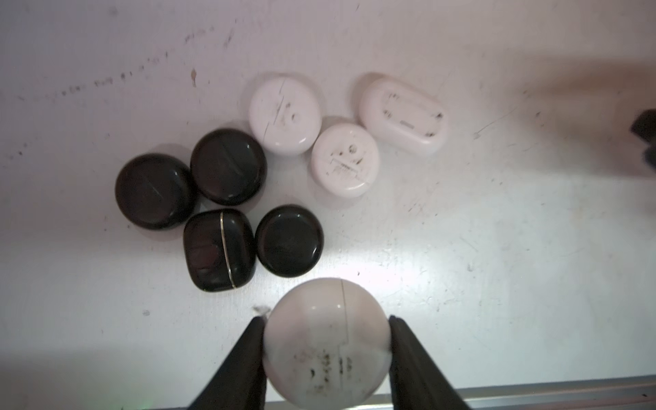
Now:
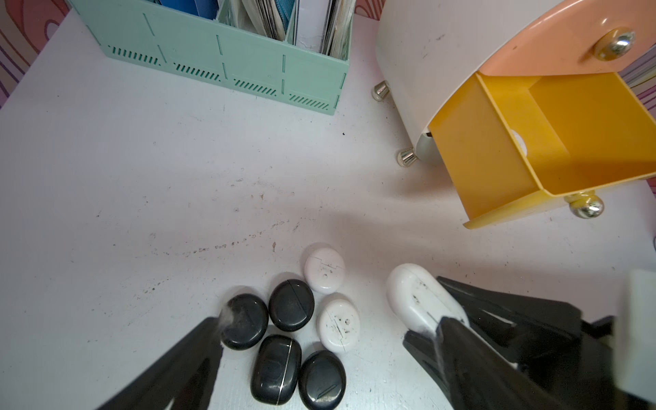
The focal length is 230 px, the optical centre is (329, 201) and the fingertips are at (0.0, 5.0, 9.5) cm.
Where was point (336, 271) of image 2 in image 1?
[302, 113]
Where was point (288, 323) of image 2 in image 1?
[221, 193]
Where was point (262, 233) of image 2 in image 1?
[169, 55]
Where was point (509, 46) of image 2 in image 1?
out of view
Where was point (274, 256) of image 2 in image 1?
[196, 94]
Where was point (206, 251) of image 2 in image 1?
[82, 91]
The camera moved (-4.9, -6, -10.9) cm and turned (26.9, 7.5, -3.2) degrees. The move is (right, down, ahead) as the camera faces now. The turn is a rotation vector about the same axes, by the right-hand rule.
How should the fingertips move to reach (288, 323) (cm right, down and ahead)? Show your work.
Match in image 1: (221, 193)
Lens distortion: small
With the camera's turn undone = (221, 193) rotated by (-26.9, -7.5, 3.2) degrees = (165, 303)
Disparity in x = 165 − 288 = -123 px
Pixels from centre = 165 − 329 = -164 px
Depth = (focal length × move right − pixels from centre × move ahead) / disparity = (230 × (-4.9) − (-164) × (-10.9)) / (-123) = (-1127 − 1787.6) / (-123) = -2914.6 / (-123) = 23.7 cm
Right of the camera ≈ -4.2 cm
Down from the camera ≈ 11.8 cm
From the fingertips = (right, down, depth) − fingertips = (-4.2, 11.8, 23.7) − (0.0, 5.0, 9.5) = (-4.2, 6.8, 14.2) cm
Between the fingers? no
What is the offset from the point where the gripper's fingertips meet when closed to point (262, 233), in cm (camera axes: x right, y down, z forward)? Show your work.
Match in image 1: (169, 55)
Lens distortion: small
With the camera's turn undone = (169, 55) rotated by (-26.9, -7.5, 3.2) degrees = (158, 164)
Disparity in x = 158 − 262 = -104 px
Pixels from centre = 158 − 329 = -171 px
Depth = (focal length × move right − pixels from centre × move ahead) / disparity = (230 × (-4.9) − (-171) × (-10.9)) / (-104) = (-1127 − 1863.9) / (-104) = -2990.9 / (-104) = 28.8 cm
Right of the camera ≈ -8.4 cm
Down from the camera ≈ 3.8 cm
From the fingertips = (right, down, depth) − fingertips = (-8.4, 3.8, 28.8) − (0.0, 5.0, 9.5) = (-8.4, -1.2, 19.3) cm
Between the fingers? no
